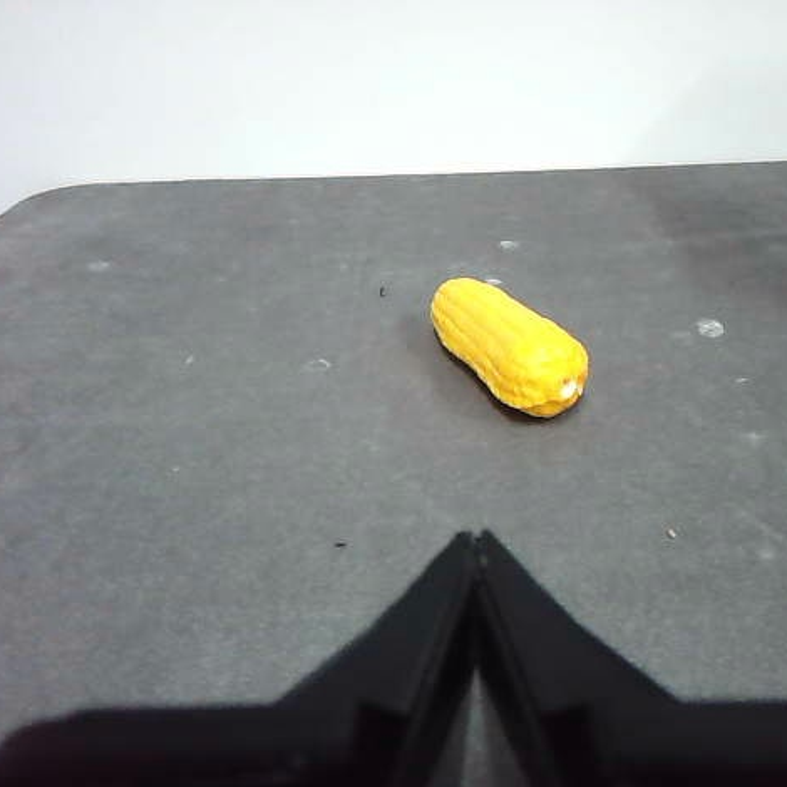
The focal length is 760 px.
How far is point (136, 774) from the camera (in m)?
0.052
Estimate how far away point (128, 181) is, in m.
0.730
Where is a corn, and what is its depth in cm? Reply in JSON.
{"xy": [529, 360], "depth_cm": 35.5}
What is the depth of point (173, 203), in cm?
67.2
